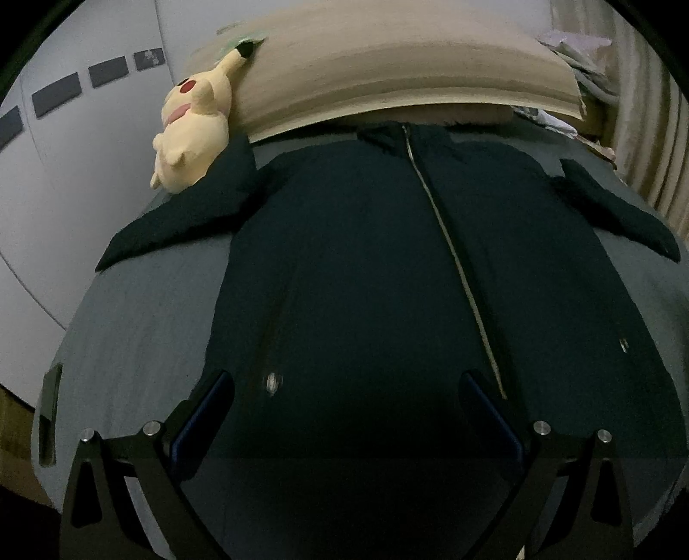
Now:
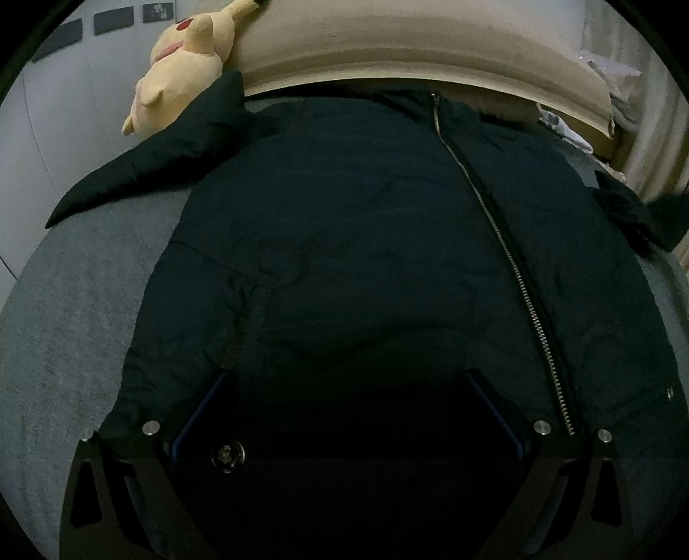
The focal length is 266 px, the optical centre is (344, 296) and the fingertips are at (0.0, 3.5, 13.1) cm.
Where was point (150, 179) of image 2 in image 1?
[197, 232]
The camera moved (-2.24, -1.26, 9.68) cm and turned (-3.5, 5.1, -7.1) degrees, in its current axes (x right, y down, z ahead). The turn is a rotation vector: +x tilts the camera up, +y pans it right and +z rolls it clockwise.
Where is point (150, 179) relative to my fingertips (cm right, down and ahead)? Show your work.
Same point in image 1: (197, 232)
Lens distortion: too large to triangulate
Depth: about 20.0 cm
Right of the camera: about -20.2 cm
Down from the camera: about -12.1 cm
Offset = (right, down, depth) - fingertips = (-20.2, -12.1, 20.0) - (0.0, 3.5, 13.1) = (-20.2, -15.6, 6.9) cm
Would closing now pinch that exact spot? no
